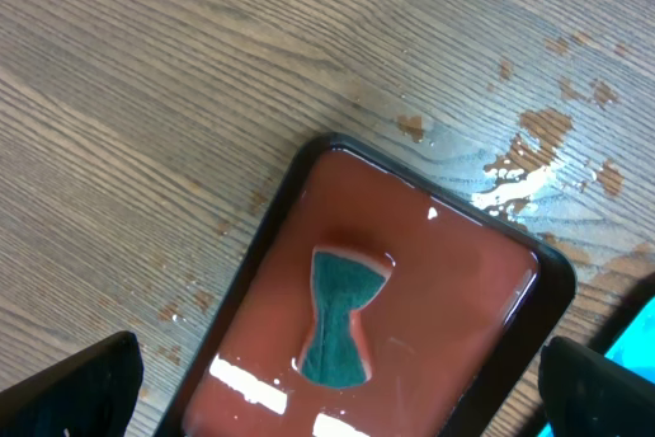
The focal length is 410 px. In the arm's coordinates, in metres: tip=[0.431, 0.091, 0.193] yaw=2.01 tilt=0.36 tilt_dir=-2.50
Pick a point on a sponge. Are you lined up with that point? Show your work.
Sponge: at (349, 272)
Going straight down, the gripper lands at: (361, 230)
Offset right in the picture ≈ -0.007 m
Offset up in the picture ≈ -0.023 m
Picture right, in the arm's axes = (cos(yaw), sin(yaw)) = (cos(2.01), sin(2.01)) = (-0.425, 0.905)
Picture up, in the arm's axes = (-sin(yaw), cos(yaw)) = (-0.905, -0.425)
Move = offset right × picture right + offset up × picture up = -0.007 × (-0.425, 0.905) + (-0.023) × (-0.905, -0.425) = (0.024, 0.003) m
New position = tip + move = (0.431, 0.091) + (0.024, 0.003) = (0.455, 0.094) m
Distance to move = √(0.024² + 0.003²) = 0.024 m
Lined up (within 0.02 m)? 0.024 ≥ 0.02, so no
